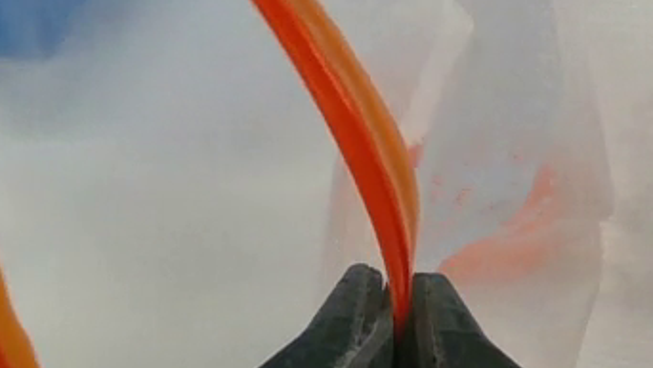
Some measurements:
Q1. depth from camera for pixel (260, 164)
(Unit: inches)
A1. About 17.7in.

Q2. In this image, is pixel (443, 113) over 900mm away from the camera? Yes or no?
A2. no

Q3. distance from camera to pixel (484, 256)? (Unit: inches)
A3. About 14.6in.

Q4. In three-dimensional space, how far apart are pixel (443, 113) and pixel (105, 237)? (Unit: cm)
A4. The distance is about 21.5cm.

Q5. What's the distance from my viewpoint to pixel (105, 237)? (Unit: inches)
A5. Pixel (105, 237) sits about 19.3in away.

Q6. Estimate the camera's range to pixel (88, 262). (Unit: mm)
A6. Somewhere near 492mm.

